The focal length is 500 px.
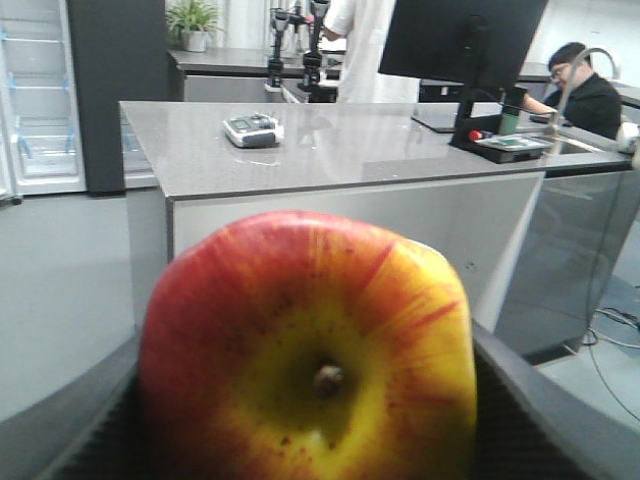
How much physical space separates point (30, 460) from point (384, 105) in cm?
212.7

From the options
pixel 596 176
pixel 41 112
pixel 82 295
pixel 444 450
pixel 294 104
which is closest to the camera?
pixel 444 450

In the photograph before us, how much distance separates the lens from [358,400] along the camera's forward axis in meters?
0.094

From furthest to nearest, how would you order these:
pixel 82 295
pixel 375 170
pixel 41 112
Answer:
pixel 41 112
pixel 82 295
pixel 375 170

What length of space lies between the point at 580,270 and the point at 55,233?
250.4 cm

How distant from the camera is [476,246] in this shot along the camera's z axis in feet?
6.116

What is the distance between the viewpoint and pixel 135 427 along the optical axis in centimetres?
8.9

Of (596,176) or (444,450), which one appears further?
(596,176)

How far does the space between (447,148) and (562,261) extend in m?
0.657

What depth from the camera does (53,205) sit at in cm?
293.8

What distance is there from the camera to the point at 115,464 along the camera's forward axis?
79mm

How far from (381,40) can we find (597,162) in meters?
1.049

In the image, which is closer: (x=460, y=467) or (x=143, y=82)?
(x=460, y=467)

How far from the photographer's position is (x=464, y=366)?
91 millimetres

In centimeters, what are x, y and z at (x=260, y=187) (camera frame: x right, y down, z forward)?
(-14.2, -12.6, 119.2)

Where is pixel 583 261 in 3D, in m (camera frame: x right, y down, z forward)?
(1.011, 0.082, 1.957)

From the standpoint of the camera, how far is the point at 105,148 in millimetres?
2966

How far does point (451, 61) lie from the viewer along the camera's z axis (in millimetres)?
1788

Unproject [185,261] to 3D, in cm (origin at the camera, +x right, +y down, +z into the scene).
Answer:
(-2.6, 0.4, 9.6)

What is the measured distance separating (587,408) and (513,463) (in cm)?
1.5

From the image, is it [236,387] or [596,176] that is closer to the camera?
[236,387]

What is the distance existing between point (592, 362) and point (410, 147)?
1.385 metres

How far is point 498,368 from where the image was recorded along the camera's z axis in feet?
0.294
